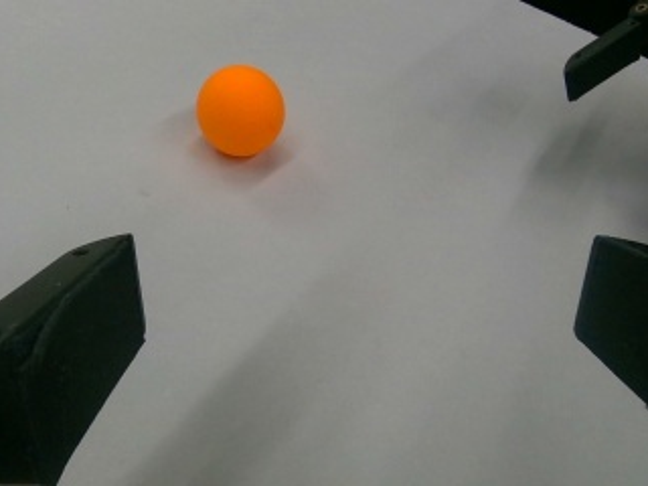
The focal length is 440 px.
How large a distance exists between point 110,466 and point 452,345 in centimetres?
12.7

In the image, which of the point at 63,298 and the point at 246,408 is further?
the point at 246,408

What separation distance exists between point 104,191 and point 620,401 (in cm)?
22.9

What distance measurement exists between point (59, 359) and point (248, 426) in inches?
3.47

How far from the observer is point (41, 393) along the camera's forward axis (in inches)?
2.36

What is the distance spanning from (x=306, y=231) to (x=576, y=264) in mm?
136

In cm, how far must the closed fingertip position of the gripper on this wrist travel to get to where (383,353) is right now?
7.0

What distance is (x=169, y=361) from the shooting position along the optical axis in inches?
5.80

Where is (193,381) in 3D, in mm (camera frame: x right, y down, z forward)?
(-44, 46, 145)

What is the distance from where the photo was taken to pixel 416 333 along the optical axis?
0.176 metres

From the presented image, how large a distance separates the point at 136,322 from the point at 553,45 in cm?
40.8

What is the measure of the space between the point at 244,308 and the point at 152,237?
4.8 cm

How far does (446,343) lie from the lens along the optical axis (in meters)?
0.177

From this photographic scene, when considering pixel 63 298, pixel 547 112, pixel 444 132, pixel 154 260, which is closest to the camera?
pixel 63 298

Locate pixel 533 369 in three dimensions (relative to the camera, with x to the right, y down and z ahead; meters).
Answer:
(0.084, 0.051, 0.178)

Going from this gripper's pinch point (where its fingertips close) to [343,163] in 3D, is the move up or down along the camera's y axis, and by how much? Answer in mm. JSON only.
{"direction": "up", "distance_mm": 43}

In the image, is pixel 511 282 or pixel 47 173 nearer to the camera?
pixel 47 173

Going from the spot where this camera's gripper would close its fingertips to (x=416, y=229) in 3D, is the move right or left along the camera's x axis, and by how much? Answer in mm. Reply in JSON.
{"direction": "right", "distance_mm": 37}

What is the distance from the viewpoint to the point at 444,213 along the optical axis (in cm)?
22.2

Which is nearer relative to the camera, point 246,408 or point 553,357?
point 246,408

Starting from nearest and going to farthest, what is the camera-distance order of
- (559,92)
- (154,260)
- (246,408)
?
(246,408), (154,260), (559,92)

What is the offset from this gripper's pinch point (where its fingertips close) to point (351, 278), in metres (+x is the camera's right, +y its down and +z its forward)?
(0.005, 0.013, 0.073)

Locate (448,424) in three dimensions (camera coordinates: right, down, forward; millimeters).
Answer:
(44, 64, 157)

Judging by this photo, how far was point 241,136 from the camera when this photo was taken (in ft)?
0.629

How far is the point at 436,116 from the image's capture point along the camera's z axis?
27.3 cm

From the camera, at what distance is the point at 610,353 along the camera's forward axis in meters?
0.087

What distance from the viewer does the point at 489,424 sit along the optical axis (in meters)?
0.160
